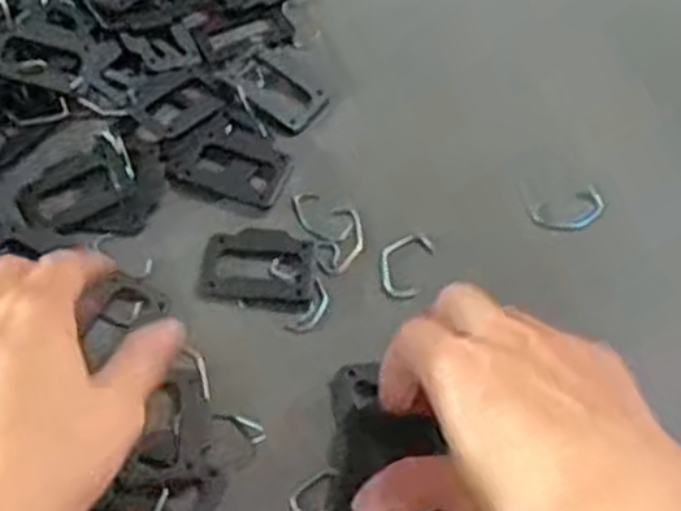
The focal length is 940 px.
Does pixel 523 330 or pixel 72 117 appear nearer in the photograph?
pixel 523 330

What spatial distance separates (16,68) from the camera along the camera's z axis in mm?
464

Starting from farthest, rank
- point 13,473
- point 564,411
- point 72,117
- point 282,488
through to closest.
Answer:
1. point 72,117
2. point 282,488
3. point 564,411
4. point 13,473

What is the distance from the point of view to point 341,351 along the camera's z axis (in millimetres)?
402

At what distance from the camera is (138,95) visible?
1.564 ft

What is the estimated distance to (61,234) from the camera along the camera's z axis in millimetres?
427

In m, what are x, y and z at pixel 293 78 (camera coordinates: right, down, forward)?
(-0.025, -0.093, 0.495)

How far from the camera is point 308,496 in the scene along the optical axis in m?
0.369

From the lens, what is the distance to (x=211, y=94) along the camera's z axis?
485 millimetres

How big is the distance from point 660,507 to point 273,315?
188 millimetres

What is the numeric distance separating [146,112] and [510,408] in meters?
0.257

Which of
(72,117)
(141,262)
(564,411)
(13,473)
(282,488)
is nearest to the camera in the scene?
(13,473)

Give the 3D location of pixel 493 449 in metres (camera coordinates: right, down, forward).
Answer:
(0.048, 0.061, 0.299)

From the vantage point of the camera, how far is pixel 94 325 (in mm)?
405

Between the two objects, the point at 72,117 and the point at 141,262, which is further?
the point at 72,117

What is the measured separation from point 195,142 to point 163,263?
7.2cm

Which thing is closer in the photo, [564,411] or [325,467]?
[564,411]

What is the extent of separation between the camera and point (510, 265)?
44.4 cm

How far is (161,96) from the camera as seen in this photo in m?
0.481

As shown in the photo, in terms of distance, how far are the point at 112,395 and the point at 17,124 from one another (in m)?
0.222

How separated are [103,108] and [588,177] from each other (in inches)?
9.66

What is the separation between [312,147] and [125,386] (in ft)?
0.659

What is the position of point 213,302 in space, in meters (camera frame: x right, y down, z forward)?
(-0.057, 0.021, 0.417)
